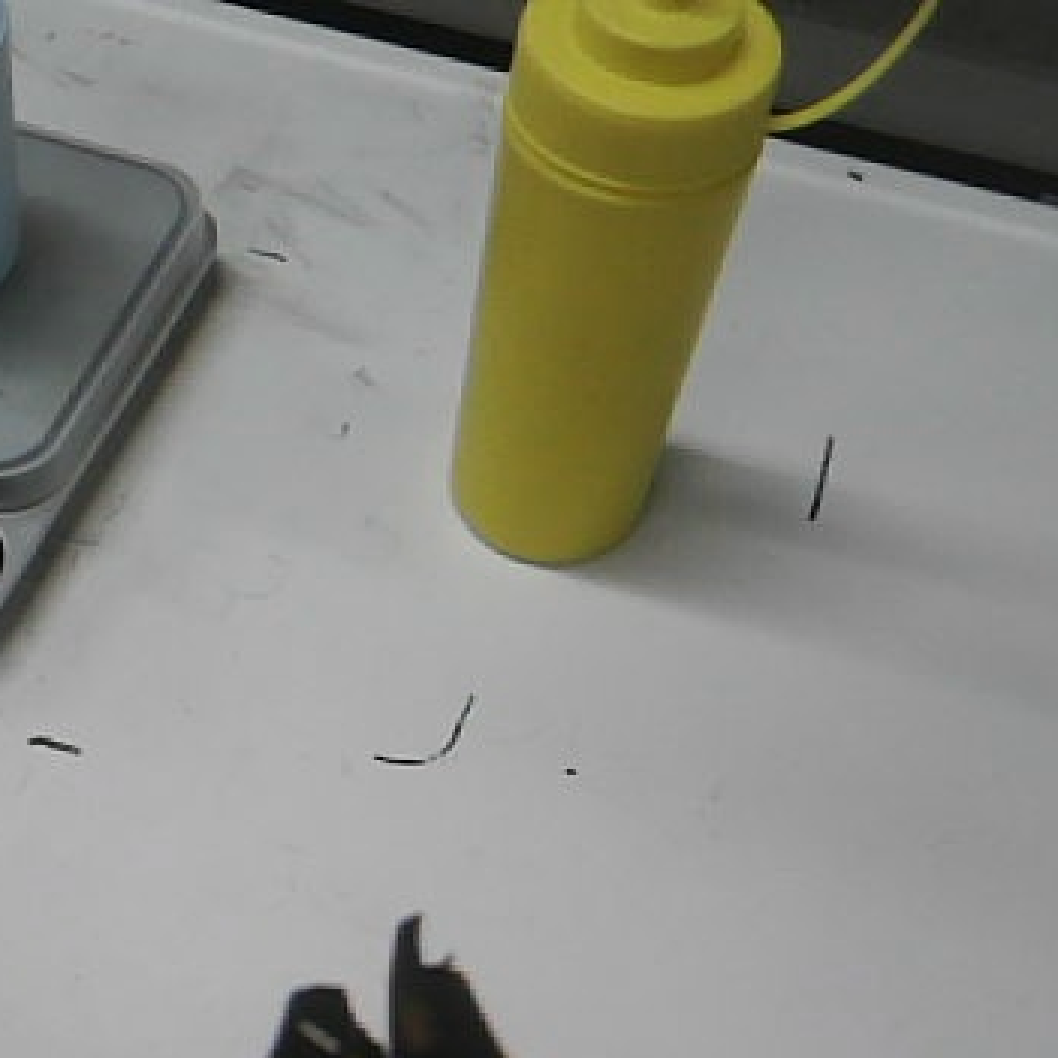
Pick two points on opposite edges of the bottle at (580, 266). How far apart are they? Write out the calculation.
Real size ~ 5.9 cm
Edge pixels: (486, 246), (710, 295)
Apparent size = sqrt((710 - 486)**2 + (295 - 246)**2) = 229 px
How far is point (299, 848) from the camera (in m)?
0.410
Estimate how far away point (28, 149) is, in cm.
50.1
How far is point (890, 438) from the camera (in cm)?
50.3
